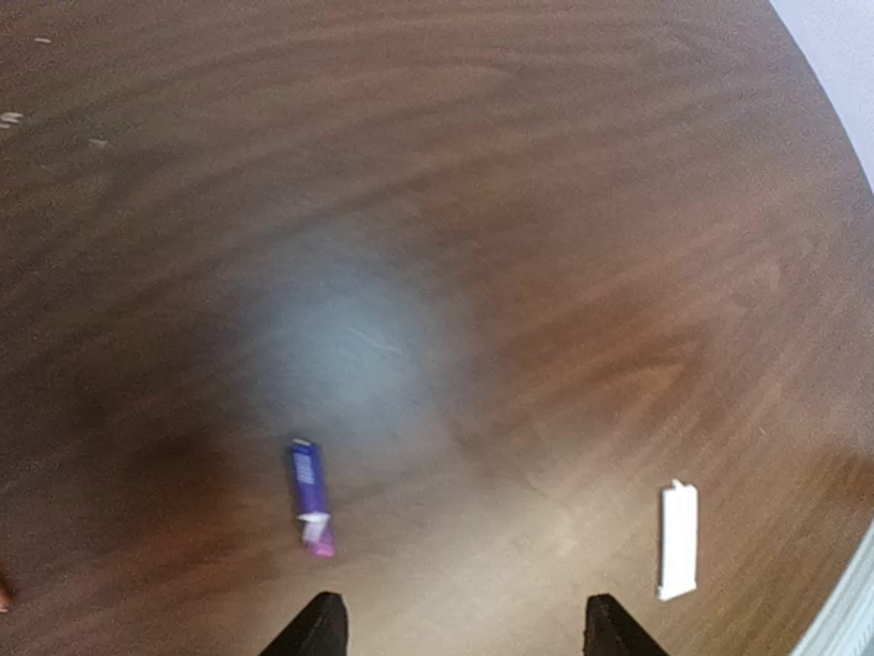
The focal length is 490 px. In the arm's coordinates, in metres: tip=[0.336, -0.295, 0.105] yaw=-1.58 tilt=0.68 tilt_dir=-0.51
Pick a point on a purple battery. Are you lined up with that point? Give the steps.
Purple battery: at (306, 452)
Going straight down, the gripper lands at: (374, 534)
Error right in the image ≈ -0.027 m
Error up in the image ≈ 0.033 m
Image right, in the arm's axes = (cos(yaw), sin(yaw)) = (cos(-1.58), sin(-1.58)) = (-0.009, -1.000)
Image up, in the arm's axes = (-sin(yaw), cos(yaw)) = (1.000, -0.009)
Move = error right * image right + error up * image up = -0.027 * (-0.009, -1.000) + 0.033 * (1.000, -0.009) = (0.033, 0.027) m
New position = tip + move = (0.336, -0.295) + (0.033, 0.027) = (0.369, -0.268) m
Length of the move = sqrt(0.033^2 + 0.027^2) = 0.043 m
Lined up (within 0.02 m)? 0.043 >= 0.02, so no
